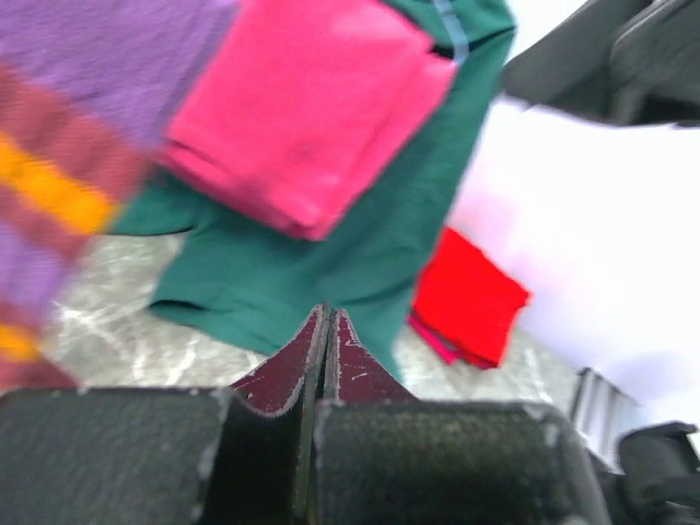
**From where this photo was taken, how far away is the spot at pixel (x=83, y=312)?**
0.398 metres

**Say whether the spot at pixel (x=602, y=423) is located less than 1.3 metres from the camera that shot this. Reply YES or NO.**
YES

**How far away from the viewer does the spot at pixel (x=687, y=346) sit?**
0.604 metres

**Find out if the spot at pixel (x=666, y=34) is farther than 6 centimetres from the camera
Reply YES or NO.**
YES

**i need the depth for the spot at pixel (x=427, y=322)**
0.562 metres

